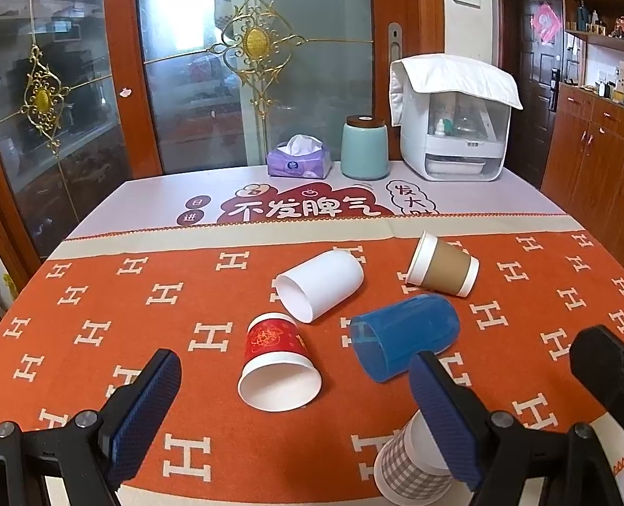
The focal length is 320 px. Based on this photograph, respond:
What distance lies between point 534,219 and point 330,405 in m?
0.597

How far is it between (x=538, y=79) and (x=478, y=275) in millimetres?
3342

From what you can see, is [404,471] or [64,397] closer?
[404,471]

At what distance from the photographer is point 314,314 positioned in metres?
0.352

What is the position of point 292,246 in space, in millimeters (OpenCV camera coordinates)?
(-30, -10, 509)

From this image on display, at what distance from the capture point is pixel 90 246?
0.529 metres

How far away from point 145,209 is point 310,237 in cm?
39.3

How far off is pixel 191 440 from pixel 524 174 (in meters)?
3.630

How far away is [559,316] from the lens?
0.355 m

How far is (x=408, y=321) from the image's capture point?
0.968ft

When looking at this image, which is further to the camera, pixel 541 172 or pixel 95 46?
pixel 541 172

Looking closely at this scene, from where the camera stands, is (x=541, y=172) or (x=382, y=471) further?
(x=541, y=172)

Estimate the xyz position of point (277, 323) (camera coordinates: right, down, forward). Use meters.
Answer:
(-0.033, 0.068, 0.304)

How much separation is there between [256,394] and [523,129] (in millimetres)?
3686

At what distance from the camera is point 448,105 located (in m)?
0.640

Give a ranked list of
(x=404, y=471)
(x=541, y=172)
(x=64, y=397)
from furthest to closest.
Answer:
1. (x=541, y=172)
2. (x=64, y=397)
3. (x=404, y=471)

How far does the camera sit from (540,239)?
0.517 m

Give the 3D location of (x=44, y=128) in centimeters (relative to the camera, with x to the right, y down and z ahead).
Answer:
(-86.1, -41.8, 71.9)

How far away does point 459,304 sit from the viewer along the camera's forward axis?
0.392 m

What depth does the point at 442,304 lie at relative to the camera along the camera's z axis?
316mm

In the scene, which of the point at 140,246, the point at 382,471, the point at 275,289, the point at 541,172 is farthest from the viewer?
the point at 541,172

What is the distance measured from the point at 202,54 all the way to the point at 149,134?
26.3 centimetres

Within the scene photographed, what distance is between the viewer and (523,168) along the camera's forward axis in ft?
9.222
